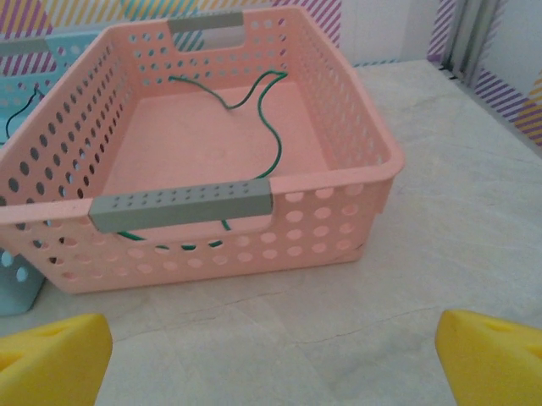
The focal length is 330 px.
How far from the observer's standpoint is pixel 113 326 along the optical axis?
194mm

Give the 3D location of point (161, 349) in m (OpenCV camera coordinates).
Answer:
(-0.058, 0.080, 0.182)

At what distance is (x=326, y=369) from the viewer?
16.9cm

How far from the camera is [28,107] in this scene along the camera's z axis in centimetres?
38.3

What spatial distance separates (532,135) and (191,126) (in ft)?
1.23

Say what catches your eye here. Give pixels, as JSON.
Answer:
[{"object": "green cable", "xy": [279, 149]}]

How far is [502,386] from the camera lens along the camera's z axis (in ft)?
0.22

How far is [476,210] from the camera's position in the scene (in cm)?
23.8

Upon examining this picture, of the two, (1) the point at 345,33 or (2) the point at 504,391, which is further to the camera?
(1) the point at 345,33

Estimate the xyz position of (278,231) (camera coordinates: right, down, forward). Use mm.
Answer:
(6, 14, 173)

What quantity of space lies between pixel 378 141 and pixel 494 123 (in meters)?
0.22

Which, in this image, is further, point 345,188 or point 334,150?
point 334,150

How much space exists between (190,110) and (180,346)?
0.26 meters

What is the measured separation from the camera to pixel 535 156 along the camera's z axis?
27.7 centimetres

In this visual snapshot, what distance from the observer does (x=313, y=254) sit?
7.74 inches

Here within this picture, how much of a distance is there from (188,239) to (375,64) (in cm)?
37.2

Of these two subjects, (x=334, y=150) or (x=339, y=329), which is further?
(x=334, y=150)

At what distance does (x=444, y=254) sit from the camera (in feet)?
0.70
